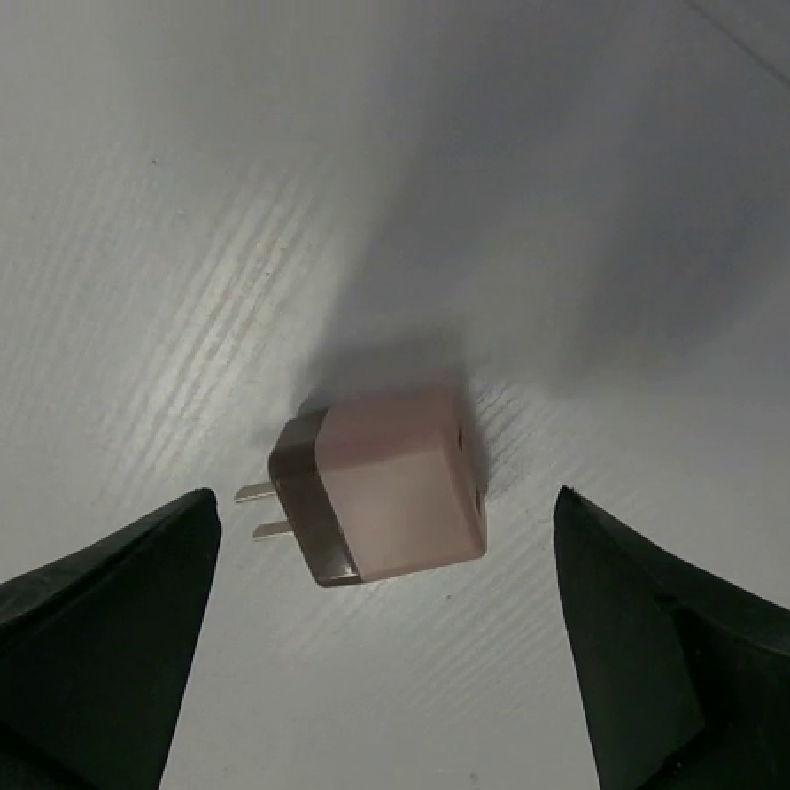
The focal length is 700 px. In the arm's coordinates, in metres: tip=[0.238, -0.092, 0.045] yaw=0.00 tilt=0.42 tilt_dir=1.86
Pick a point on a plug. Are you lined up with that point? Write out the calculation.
Plug: pixel (376, 482)
Where the gripper would land: (392, 473)
Error right in the image ≈ -0.004 m
Error up in the image ≈ -0.003 m
Image right, in the arm's axes = (cos(yaw), sin(yaw)) = (cos(0.00), sin(0.00)) = (1.000, 0.000)
Image up, in the arm's axes = (-sin(yaw), cos(yaw)) = (0.000, 1.000)
Move = error right × image right + error up × image up = -0.004 × (1.000, 0.000) + (-0.003) × (0.000, 1.000) = (-0.004, -0.003) m
Goal = tip + move = (0.238, -0.092) + (-0.004, -0.003) = (0.234, -0.095) m
Length of the move = √((-0.004)² + (-0.003)²) = 0.005 m
Lined up (within 0.02 m)? 0.005 < 0.02, so yes
